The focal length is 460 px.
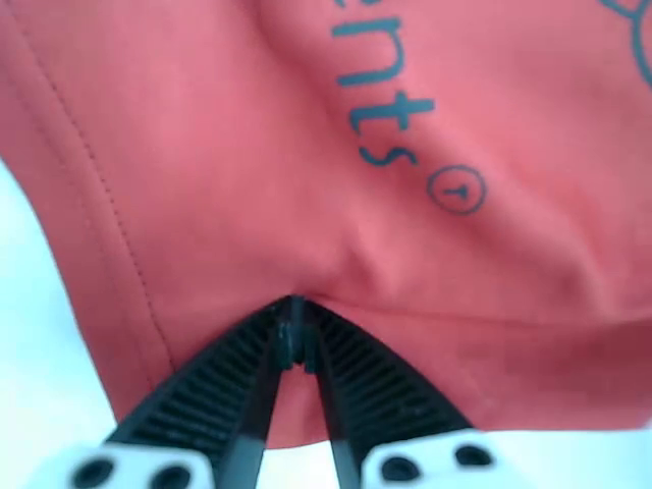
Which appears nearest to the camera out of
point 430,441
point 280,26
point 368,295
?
point 430,441

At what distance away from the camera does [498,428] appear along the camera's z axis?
139mm

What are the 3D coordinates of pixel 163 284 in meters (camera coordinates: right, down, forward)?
(-0.042, 0.010, 0.119)

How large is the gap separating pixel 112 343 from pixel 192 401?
0.046 meters

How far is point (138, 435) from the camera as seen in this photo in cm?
8.3

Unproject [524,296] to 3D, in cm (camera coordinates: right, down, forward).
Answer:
(5.5, 1.5, 12.8)

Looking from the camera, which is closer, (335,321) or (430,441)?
(430,441)

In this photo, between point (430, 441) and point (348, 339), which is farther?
point (348, 339)

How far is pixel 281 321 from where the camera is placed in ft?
0.374

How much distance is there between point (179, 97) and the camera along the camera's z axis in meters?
0.107

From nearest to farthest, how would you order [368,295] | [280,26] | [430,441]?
[430,441] → [280,26] → [368,295]

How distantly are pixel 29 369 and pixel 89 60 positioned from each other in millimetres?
89

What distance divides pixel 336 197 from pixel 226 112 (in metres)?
0.033

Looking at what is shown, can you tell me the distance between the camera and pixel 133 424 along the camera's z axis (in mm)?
85

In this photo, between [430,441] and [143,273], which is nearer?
[430,441]

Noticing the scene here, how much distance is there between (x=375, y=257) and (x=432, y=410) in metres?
0.043

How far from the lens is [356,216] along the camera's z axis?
0.117m

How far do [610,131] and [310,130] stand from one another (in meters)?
0.073

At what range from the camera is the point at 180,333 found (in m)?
0.124

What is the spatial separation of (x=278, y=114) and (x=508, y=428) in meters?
0.112

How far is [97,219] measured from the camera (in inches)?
4.48

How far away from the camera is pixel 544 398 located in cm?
13.7

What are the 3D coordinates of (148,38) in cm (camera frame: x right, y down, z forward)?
(-4.0, -4.6, 10.3)
